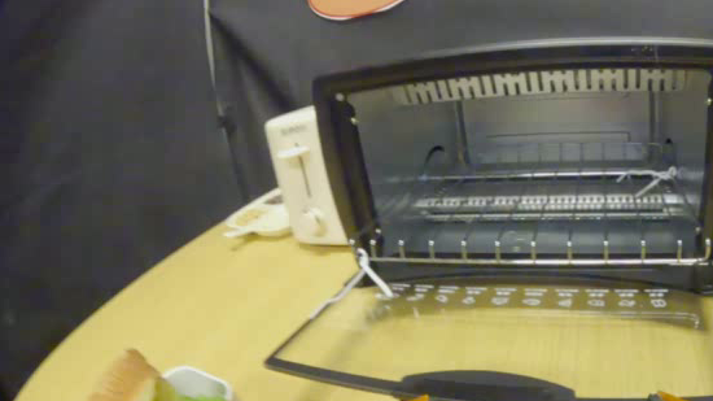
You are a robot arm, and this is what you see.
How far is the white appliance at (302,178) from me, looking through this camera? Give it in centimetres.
41.4 centimetres.

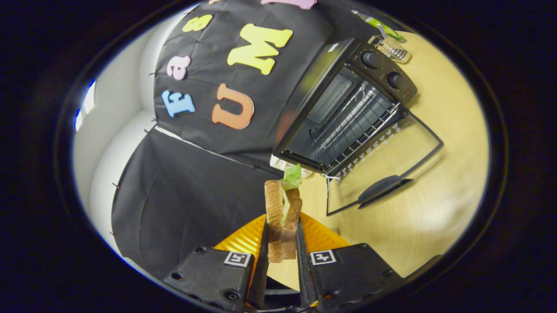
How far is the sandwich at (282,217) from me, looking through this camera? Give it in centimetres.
11.9 centimetres.

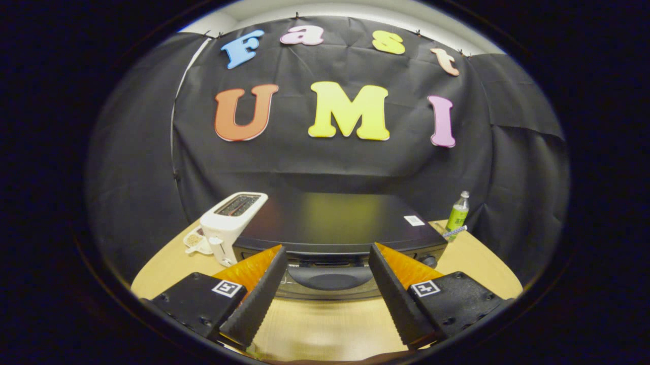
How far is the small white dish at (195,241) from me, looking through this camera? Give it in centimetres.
35.5 centimetres.

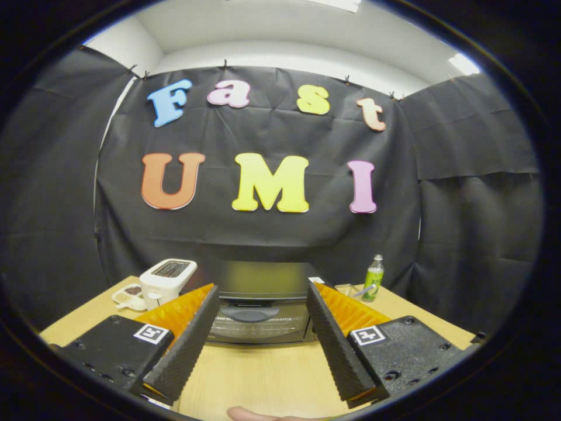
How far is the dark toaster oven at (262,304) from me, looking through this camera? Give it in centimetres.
29.9 centimetres.

